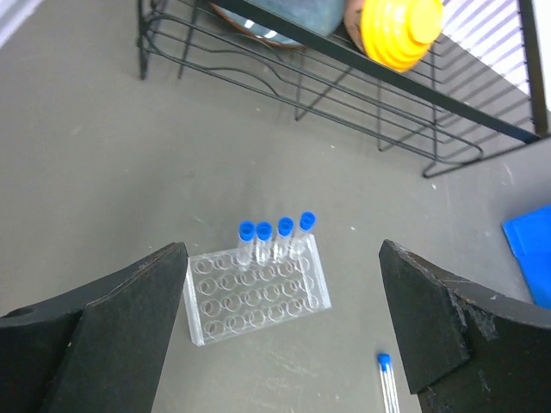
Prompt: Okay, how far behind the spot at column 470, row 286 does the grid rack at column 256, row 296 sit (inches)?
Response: 9.7

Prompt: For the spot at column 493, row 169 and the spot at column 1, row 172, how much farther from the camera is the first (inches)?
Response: 10.0

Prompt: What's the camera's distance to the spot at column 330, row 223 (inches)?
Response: 15.6

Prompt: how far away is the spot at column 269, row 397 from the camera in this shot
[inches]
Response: 12.7

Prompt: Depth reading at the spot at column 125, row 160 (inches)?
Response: 12.9

